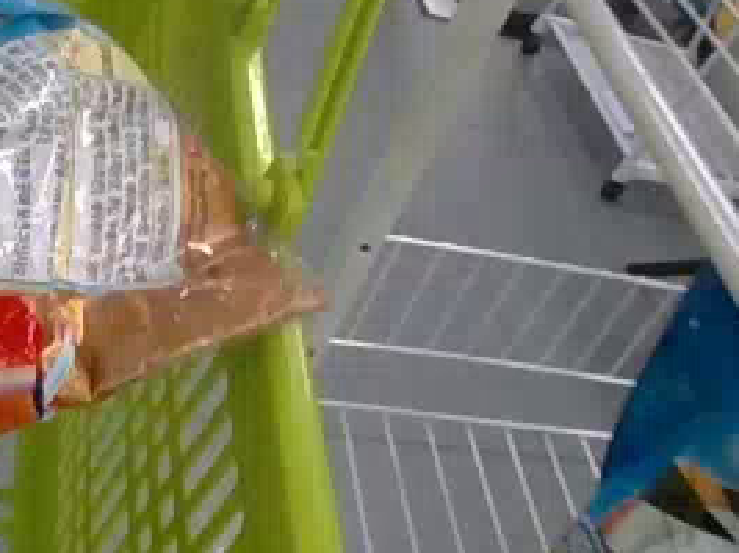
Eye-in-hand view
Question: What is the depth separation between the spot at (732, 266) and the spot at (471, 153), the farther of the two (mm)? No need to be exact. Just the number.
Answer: 1847

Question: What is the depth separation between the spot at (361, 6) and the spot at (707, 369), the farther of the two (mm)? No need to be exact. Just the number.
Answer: 213

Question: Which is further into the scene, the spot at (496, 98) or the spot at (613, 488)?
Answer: spot at (496, 98)

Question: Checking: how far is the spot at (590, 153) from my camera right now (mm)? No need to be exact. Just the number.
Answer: 2258

